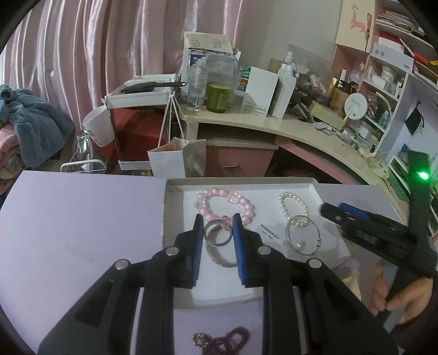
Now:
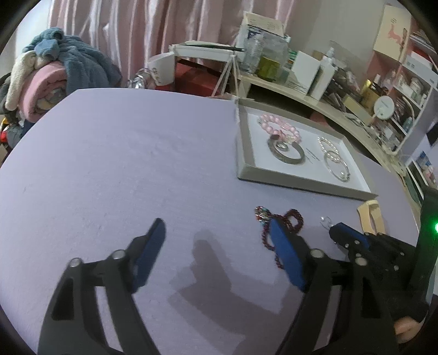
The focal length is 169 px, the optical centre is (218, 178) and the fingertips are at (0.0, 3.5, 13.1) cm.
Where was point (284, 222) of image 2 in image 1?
[226, 342]
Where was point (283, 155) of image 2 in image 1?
[226, 259]
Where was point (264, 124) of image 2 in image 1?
[204, 207]
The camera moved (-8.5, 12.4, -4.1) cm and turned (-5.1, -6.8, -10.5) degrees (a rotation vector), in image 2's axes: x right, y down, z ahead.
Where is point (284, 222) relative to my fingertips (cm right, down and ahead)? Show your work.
Same point in image 1: (226, 342)
Lens distortion: too large to triangulate
Depth ≈ 17.7 cm
Right of the camera ≈ 7.6 cm
Down from the camera ≈ 5.0 cm
Offset = (right, down, depth) − fingertips = (7.6, 5.0, 17.7) − (0.0, 3.5, 13.1) = (7.6, 1.5, 4.6) cm
Is that point where the fingertips would close? no
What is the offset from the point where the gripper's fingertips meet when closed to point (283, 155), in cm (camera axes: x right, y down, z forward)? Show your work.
Same point in image 1: (226, 259)
Lens distortion: too large to triangulate
Depth ≈ 24.2 cm
Right of the camera ≈ 9.9 cm
Down from the camera ≈ -3.6 cm
Offset = (right, down, depth) − fingertips = (9.9, -3.6, 24.2) − (0.0, 3.5, 13.1) = (9.9, -7.1, 11.1) cm
Is that point where the fingertips would close? no
